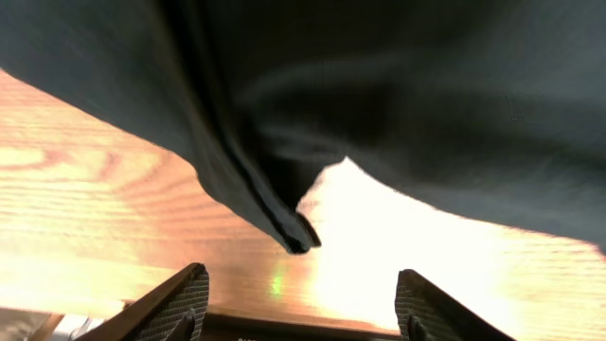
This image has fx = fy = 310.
Determine if the end effector, advanced 0.09 metres along its pointing direction, would still be short of the black garment @ (x=445, y=89).
Nope
Sideways and up-down adjustment to point the claw at the black garment @ (x=445, y=89)? Tell me briefly.
Move 0.053 metres to the right and 0.050 metres up.
